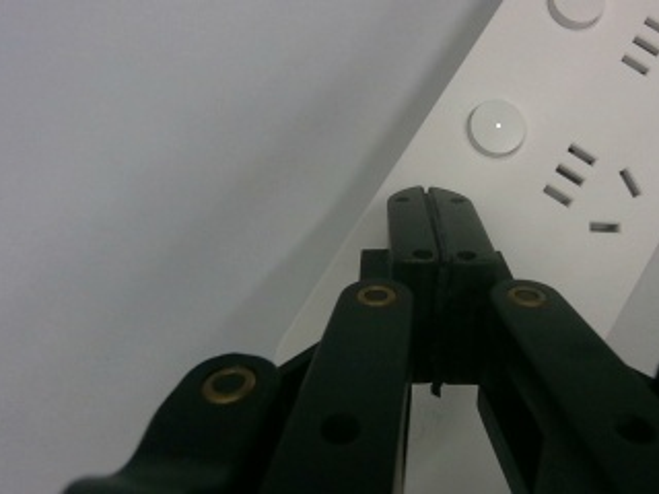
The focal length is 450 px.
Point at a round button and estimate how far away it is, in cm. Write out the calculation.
Position in the image: (497, 124)
Edge pixels: (468, 128), (524, 128)
Size in pixels = 524 - 468 = 56 px
Real size ≈ 1.4 cm
Depth = focal length · real size / size in pixels = 450 · 1.4 / 56 = 11.2 cm
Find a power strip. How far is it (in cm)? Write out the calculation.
Position in the image: (573, 126)
Edge pixels: (431, 114), (651, 255)
Size in pixels = √((651 - 431)² + (255 - 114)²) = 261 px
Real size ≈ 6.7 cm
Depth = focal length · real size / size in pixels = 450 · 6.7 / 261 = 11.6 cm
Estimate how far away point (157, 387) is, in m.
0.133
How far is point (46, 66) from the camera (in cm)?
14.4
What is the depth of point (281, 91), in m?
0.146
